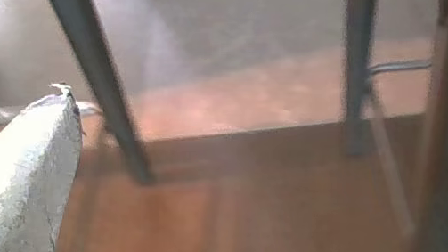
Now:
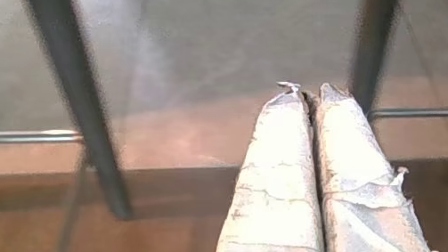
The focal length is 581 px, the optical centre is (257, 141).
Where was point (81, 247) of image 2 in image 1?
[106, 213]
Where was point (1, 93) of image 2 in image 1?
[24, 80]
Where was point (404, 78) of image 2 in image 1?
[402, 39]
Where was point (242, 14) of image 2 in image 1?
out of view
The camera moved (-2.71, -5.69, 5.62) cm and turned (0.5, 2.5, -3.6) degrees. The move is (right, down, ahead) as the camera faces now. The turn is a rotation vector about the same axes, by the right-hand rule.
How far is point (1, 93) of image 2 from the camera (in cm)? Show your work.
Match in image 1: (24, 80)
Lens distortion: small
Corrected for the turn = (24, 80) rotated by (-0.5, -2.5, 3.6) degrees = (-1, 68)
Shift in y = 68 − 93 = -25 px
Pixels from centre = 68 − 141 = -73 px
Depth = (focal length × move down − pixels from centre × move ahead) / shift = (581 × (-5.69) − (-73) × 5.62) / (-25) = (-3305.89 − (-410.26)) / (-25) = -2895.63 / (-25) = 115.8 cm
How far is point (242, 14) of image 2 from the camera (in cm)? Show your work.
Match in image 1: out of view, so can't triangulate
Estimated depth ≈ 138.0 cm
